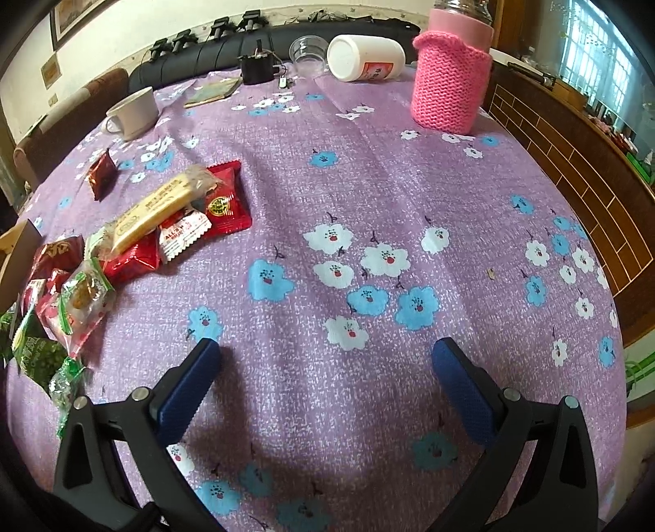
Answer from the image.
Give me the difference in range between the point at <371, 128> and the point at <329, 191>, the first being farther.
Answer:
0.050 metres
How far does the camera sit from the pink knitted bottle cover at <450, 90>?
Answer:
0.176 metres
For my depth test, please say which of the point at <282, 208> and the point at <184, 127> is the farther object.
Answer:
the point at <184, 127>
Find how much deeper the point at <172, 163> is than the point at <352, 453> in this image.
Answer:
0.109 metres
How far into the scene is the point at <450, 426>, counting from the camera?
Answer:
0.088 metres
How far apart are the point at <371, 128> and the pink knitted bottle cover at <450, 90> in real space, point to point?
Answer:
0.095 metres
